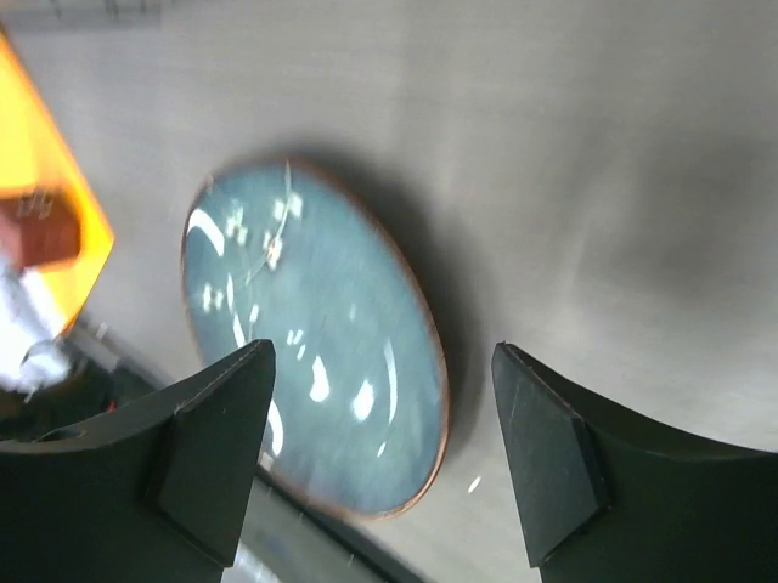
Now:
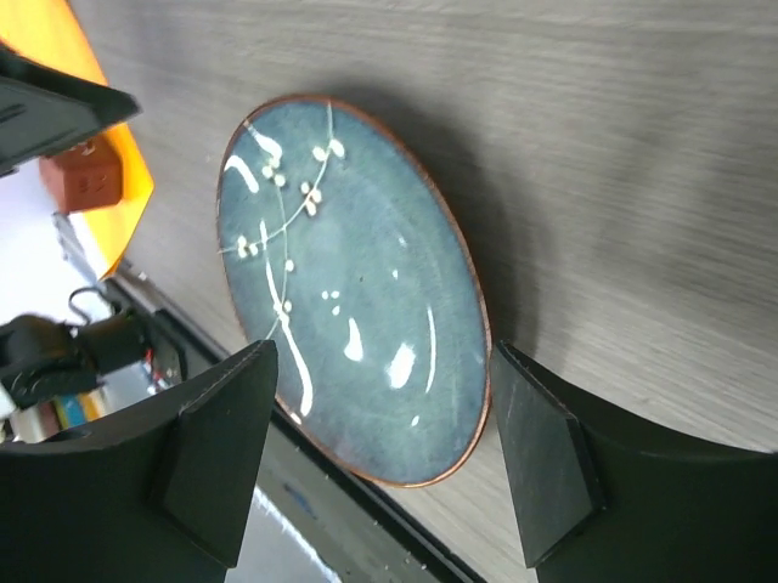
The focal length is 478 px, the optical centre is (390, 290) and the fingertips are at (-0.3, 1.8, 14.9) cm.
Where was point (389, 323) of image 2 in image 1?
[352, 361]
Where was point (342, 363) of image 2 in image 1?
[309, 403]
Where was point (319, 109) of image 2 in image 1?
[278, 168]
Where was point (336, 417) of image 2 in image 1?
[307, 454]
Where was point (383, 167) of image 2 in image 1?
[339, 219]
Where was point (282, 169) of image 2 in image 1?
[244, 225]
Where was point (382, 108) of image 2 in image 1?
[337, 168]
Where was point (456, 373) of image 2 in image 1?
[416, 404]
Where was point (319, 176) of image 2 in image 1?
[279, 230]
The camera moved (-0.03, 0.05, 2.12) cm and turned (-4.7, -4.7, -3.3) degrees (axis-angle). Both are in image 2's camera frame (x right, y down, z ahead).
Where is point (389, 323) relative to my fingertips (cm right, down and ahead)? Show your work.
In image 1: (352, 361)
Lens distortion: small
Corrected for the turn = (352, 361) rotated by (4.7, 4.7, 3.3) degrees = (389, 320)
Shift in y = 320 − 323 = -3 px, too small to triangulate
Depth by eye ≈ 26.1 cm
Right of the camera = (x − centre x) × depth / focal length = (389 − 390) × 26.1 / 478 = -0.1 cm
Down from the camera = (y − centre y) × depth / focal length = (323 − 290) × 26.1 / 478 = 1.8 cm
From the fingertips = (right, down, depth) − fingertips = (-0.1, 1.8, 26.1) − (-0.3, 1.8, 14.9) = (0.2, 0.0, 11.2) cm
If I closed now, would that point be between the fingertips? no
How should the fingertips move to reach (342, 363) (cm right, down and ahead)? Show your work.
In image 1: (309, 403)
Lens distortion: small
Corrected for the turn = (309, 403) rotated by (4.7, 4.7, 3.3) degrees = (345, 358)
Shift in y = 358 − 363 = -5 px, too small to triangulate
Depth by eye ≈ 29.9 cm
Right of the camera = (x − centre x) × depth / focal length = (342 − 390) × 29.9 / 478 = -3.0 cm
Down from the camera = (y − centre y) × depth / focal length = (363 − 290) × 29.9 / 478 = 4.6 cm
From the fingertips = (right, down, depth) − fingertips = (-3.0, 4.6, 29.9) − (-0.3, 1.8, 14.9) = (-2.7, 2.8, 15.0) cm
If I closed now, would that point be between the fingertips? no
